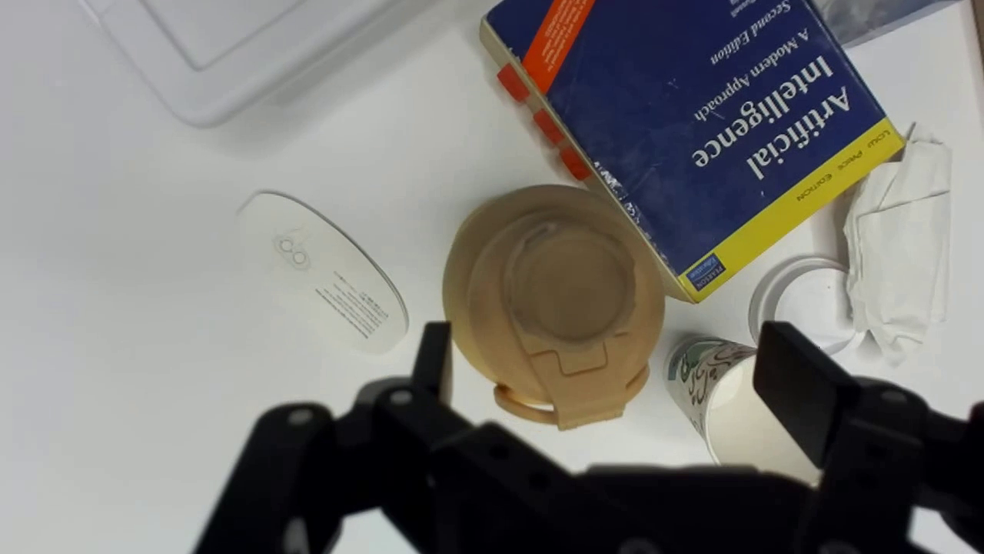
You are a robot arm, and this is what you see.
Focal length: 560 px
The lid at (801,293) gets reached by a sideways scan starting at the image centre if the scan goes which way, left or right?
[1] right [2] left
1
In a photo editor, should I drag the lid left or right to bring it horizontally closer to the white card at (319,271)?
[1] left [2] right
1
